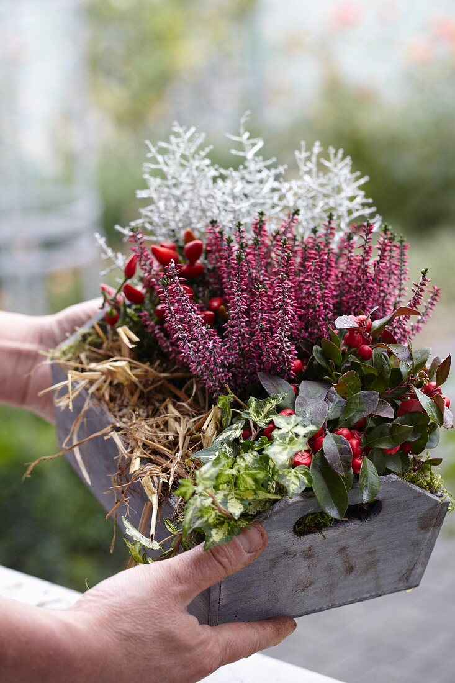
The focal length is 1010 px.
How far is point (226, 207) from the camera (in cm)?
75.0
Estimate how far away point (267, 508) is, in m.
0.601
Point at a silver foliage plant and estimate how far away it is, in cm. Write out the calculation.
Position in the image: (244, 188)
Edge pixels: (137, 192), (360, 188)
Size in pixels = √((360 − 137)² + (192 − 188)²) = 223 px
Actual size ≈ 17.2 cm
Depth = focal length × actual size / size in pixels = 1010 × 17.2 / 223 = 77.9 cm
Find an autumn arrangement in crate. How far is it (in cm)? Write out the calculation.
Position in the image: (262, 382)
Edge pixels: (193, 129), (319, 607)
Size in pixels = √((319 − 193)² + (607 − 129)²) = 494 px
Actual size ≈ 33.1 cm
Depth = focal length × actual size / size in pixels = 1010 × 33.1 / 494 = 67.7 cm
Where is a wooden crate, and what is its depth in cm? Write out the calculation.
Position in the image: (290, 553)
Edge pixels: (69, 460), (421, 575)
Size in pixels = √((421 − 69)² + (575 − 460)²) = 370 px
Actual size ≈ 23.9 cm
Depth = focal length × actual size / size in pixels = 1010 × 23.9 / 370 = 65.2 cm
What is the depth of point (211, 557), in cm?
59.1
